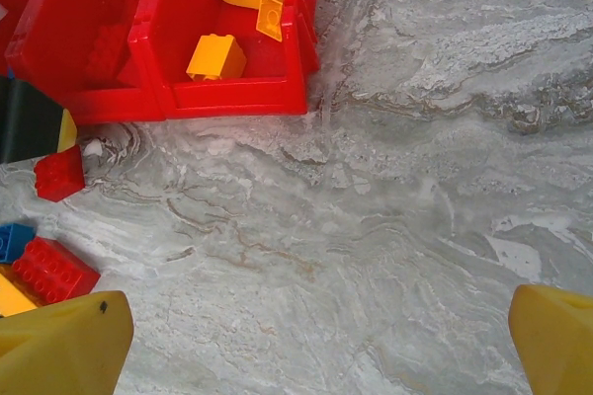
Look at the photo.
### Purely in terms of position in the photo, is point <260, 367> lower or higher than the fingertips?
lower

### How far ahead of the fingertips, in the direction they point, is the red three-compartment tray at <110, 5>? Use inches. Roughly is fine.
approximately 14 inches

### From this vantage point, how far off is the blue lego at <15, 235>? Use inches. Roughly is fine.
approximately 13 inches

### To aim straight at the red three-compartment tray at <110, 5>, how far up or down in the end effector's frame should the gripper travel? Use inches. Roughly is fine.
2 inches up

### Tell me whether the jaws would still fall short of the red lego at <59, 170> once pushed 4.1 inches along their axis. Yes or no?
yes

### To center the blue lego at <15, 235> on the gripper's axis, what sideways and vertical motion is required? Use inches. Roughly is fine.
10 inches left, then 5 inches down

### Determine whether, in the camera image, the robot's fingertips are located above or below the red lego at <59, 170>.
below

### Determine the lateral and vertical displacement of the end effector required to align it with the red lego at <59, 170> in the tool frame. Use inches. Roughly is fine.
9 inches left, then 3 inches down

